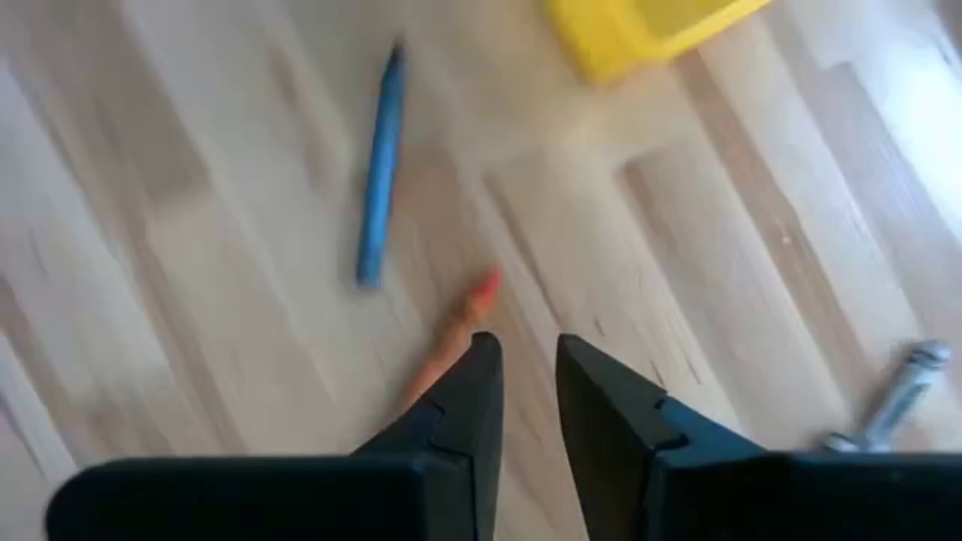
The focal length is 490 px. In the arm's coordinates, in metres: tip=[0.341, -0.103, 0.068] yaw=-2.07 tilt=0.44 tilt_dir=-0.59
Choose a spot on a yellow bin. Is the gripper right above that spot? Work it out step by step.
Yellow bin: at (639, 30)
Going straight down, the gripper lands at: (509, 334)
Gap right in the picture ≈ 0.031 m
Gap up in the picture ≈ 0.087 m
Picture right, in the arm's axes = (cos(yaw), sin(yaw)) = (cos(-2.07), sin(-2.07)) = (-0.479, -0.878)
Picture up, in the arm's axes = (-sin(yaw), cos(yaw)) = (0.878, -0.479)
Move = gap right · picture right + gap up · picture up = 0.031 · (-0.479, -0.878) + 0.087 · (0.878, -0.479) = (0.062, -0.069) m
Target = tip + move = (0.341, -0.103) + (0.062, -0.069) = (0.403, -0.172) m
Length of the move = √(0.062² + (-0.069)²) = 0.093 m
Lined up (within 0.02 m)? 0.093 ≥ 0.02, so no
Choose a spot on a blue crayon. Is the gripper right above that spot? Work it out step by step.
Blue crayon: at (379, 166)
Going straight down, the gripper lands at: (509, 334)
Gap right in the picture ≈ -0.048 m
Gap up in the picture ≈ 0.061 m
Picture right, in the arm's axes = (cos(yaw), sin(yaw)) = (cos(-2.07), sin(-2.07)) = (-0.479, -0.878)
Picture up, in the arm's axes = (-sin(yaw), cos(yaw)) = (0.878, -0.479)
Move = gap right · picture right + gap up · picture up = -0.048 · (-0.479, -0.878) + 0.061 · (0.878, -0.479) = (0.077, 0.013) m
Target = tip + move = (0.341, -0.103) + (0.077, 0.013) = (0.418, -0.090) m
Length of the move = √(0.077² + 0.013²) = 0.078 m
Lined up (within 0.02 m)? 0.078 ≥ 0.02, so no
